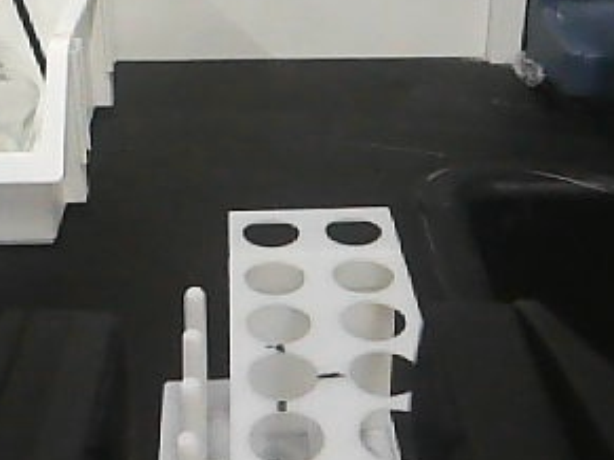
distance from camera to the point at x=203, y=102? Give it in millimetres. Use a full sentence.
In camera coordinates, the point at x=203, y=102 has a depth of 757 millimeters.
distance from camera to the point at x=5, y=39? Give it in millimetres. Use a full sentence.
In camera coordinates, the point at x=5, y=39 has a depth of 633 millimeters.
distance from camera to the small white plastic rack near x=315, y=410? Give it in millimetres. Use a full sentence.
In camera coordinates, the small white plastic rack near x=315, y=410 has a depth of 340 millimeters.
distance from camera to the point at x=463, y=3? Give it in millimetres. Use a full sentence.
In camera coordinates, the point at x=463, y=3 has a depth of 804 millimeters.
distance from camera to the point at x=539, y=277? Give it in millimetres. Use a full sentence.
In camera coordinates, the point at x=539, y=277 has a depth of 678 millimeters.
